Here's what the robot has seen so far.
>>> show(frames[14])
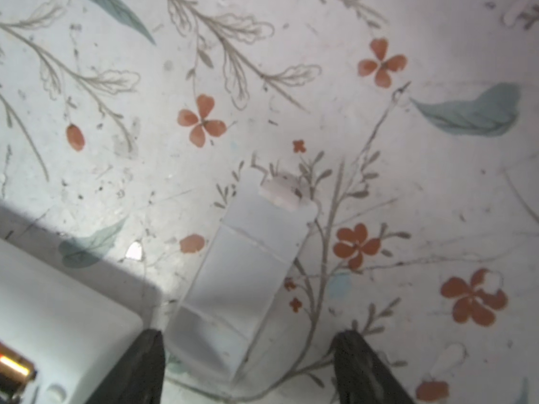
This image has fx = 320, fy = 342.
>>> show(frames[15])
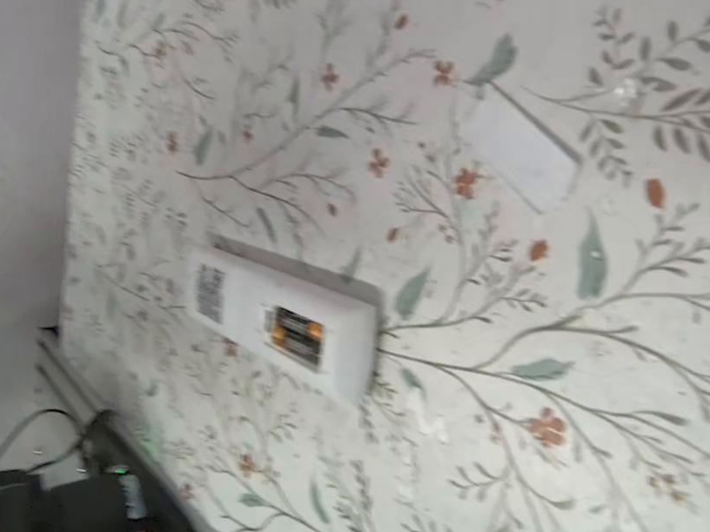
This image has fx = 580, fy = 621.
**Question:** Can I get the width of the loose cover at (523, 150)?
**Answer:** The loose cover at (523, 150) is roughly 1.0 inches across.

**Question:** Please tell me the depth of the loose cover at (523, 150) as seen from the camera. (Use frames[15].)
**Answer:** The depth of the loose cover at (523, 150) is 9.4 inches.

